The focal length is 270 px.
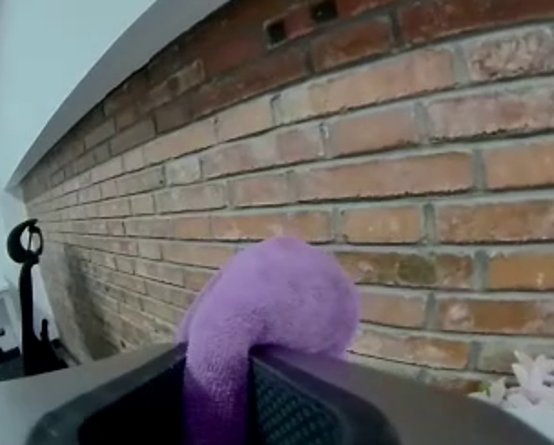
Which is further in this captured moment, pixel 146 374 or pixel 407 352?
pixel 407 352

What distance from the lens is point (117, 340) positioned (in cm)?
96.7

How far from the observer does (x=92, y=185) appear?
79.3 centimetres

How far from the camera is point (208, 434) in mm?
91

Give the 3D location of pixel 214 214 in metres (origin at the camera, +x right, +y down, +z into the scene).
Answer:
(-0.118, -0.015, 0.511)

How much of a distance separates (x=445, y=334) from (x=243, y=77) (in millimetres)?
476

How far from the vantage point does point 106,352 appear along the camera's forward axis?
1106 mm

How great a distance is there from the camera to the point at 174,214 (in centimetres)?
57.8

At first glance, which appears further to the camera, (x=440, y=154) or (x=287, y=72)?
(x=287, y=72)

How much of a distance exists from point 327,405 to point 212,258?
1.625 ft

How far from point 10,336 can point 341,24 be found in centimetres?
211.7

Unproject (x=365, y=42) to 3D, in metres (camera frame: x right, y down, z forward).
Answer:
(0.120, -0.222, 0.311)

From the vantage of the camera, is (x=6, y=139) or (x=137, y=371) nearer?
(x=137, y=371)

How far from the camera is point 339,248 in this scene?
15.66 inches

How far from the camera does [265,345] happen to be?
0.104 meters

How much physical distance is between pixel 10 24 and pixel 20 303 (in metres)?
1.399

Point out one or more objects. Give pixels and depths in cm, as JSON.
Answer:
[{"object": "cloth", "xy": [235, 429], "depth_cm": 9.5}]

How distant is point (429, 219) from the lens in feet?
1.076
